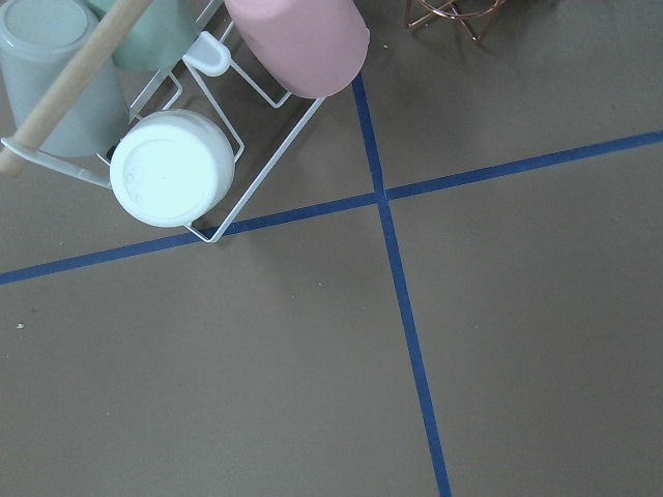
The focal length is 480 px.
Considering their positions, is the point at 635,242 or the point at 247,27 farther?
the point at 635,242

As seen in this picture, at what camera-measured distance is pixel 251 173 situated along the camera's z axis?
42.1cm

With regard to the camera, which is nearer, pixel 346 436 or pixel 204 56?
pixel 204 56

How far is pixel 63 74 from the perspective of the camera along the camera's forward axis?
253 mm

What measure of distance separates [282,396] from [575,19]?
0.41 m

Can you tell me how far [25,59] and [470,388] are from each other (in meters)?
0.39

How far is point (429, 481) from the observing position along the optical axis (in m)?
0.40

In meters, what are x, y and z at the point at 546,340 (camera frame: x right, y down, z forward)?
(0.178, 0.074, 0.399)

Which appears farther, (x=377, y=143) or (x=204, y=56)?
(x=377, y=143)

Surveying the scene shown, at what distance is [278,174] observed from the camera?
419 millimetres

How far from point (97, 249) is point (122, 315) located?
6.3cm

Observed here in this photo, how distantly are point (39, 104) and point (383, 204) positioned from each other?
0.843 feet

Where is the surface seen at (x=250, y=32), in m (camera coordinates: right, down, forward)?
(-0.047, -0.126, 0.278)

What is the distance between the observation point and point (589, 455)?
1.293ft

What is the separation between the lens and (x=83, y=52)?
253 millimetres

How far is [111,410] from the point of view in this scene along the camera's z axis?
424 millimetres

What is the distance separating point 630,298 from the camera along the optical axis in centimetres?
39.5

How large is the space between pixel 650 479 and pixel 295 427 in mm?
294

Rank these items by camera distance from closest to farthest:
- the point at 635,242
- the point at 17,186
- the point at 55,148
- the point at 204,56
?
the point at 204,56 → the point at 55,148 → the point at 635,242 → the point at 17,186

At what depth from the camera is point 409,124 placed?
412mm

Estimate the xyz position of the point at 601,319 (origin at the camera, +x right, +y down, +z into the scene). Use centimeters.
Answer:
(22.2, 5.6, 39.7)

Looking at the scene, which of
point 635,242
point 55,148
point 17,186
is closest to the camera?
point 55,148

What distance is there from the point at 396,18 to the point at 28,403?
0.47 metres
